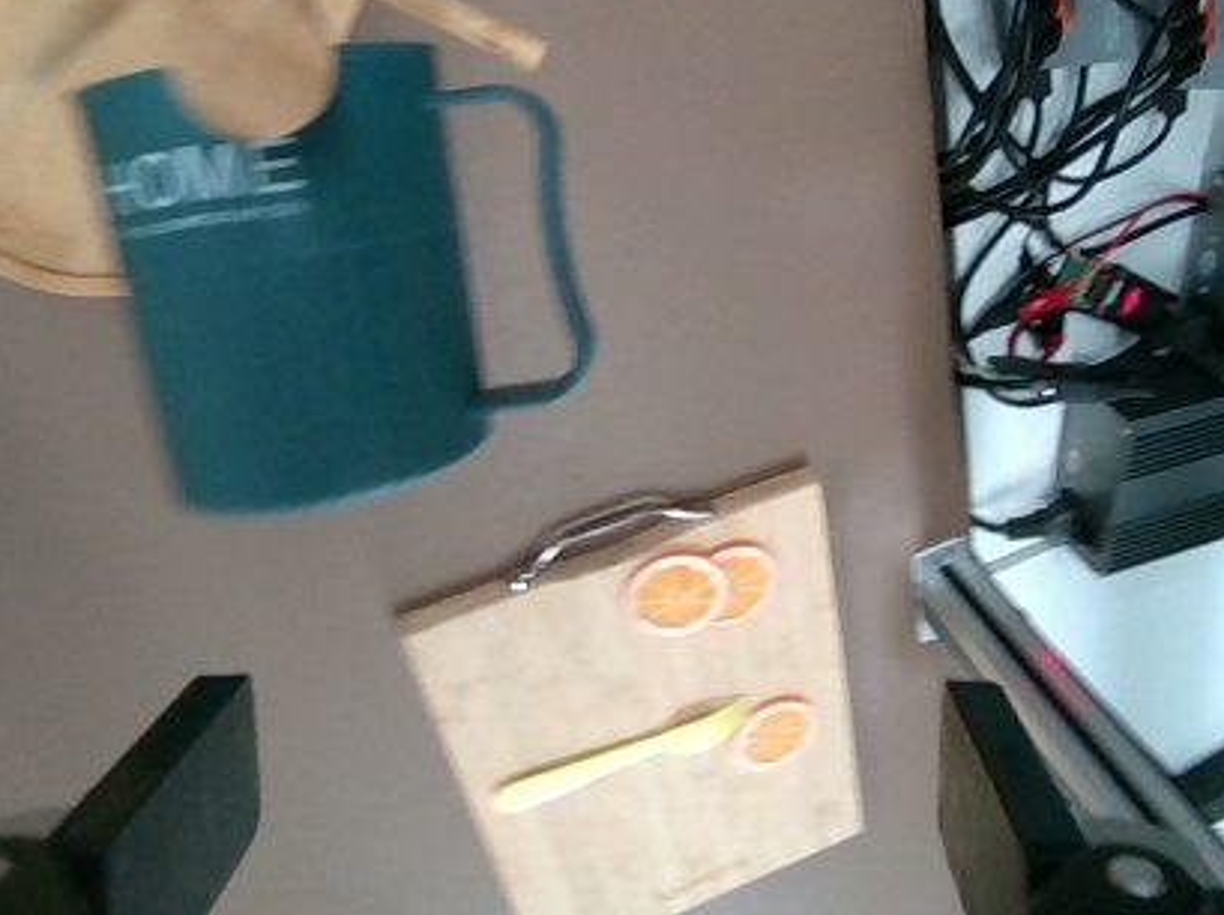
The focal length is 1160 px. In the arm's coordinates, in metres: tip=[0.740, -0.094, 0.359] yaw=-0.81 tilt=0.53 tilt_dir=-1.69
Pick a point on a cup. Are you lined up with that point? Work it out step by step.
Cup: at (303, 315)
Where the gripper would land: (438, 361)
Gap right in the picture ≈ -0.027 m
Gap up in the picture ≈ 0.018 m
Picture right, in the arm's axes = (cos(yaw), sin(yaw)) = (cos(-0.81), sin(-0.81)) = (0.689, -0.724)
Picture up, in the arm's axes = (-sin(yaw), cos(yaw)) = (0.724, 0.689)
Move = gap right × picture right + gap up × picture up = -0.027 × (0.689, -0.724) + 0.018 × (0.724, 0.689) = (-0.006, 0.032) m
New position = tip + move = (0.740, -0.094) + (-0.006, 0.032) = (0.734, -0.062) m
Distance to move = √((-0.006)² + 0.032²) = 0.033 m
Lined up (within 0.02 m)? 0.033 ≥ 0.02, so no
